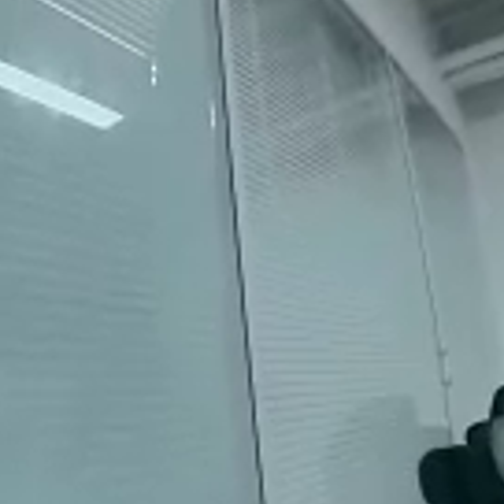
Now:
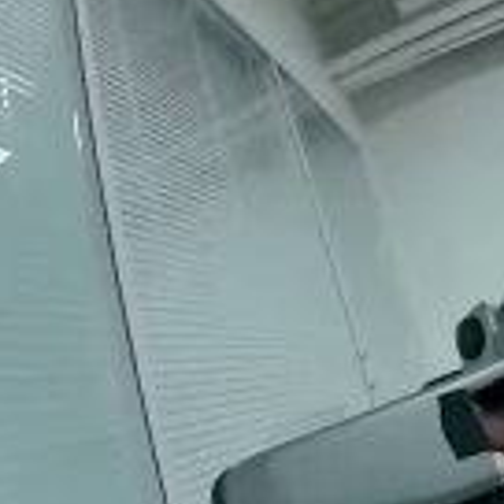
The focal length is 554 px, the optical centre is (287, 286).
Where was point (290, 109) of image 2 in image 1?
[399, 99]
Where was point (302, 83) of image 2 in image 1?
[412, 76]
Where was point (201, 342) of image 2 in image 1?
[298, 318]
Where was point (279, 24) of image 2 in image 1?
[396, 17]
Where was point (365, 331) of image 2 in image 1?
[447, 325]
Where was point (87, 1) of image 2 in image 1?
out of view
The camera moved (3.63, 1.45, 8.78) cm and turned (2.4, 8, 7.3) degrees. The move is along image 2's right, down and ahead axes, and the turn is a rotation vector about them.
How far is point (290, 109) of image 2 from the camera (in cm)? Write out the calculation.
Same point in image 1: (399, 99)
Lens distortion: too large to triangulate
Depth ~ 206.0 cm
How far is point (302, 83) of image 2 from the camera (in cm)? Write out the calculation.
Same point in image 1: (412, 76)
Lens distortion: too large to triangulate
Depth ~ 232.0 cm
